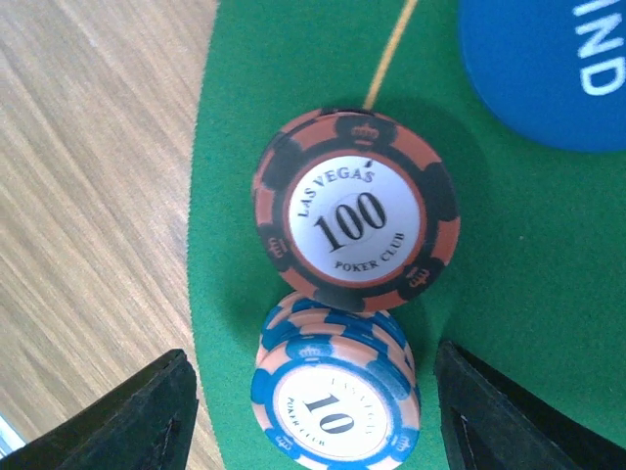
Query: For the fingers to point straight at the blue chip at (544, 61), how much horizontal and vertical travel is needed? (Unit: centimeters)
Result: Right: 4 centimeters, up: 7 centimeters.
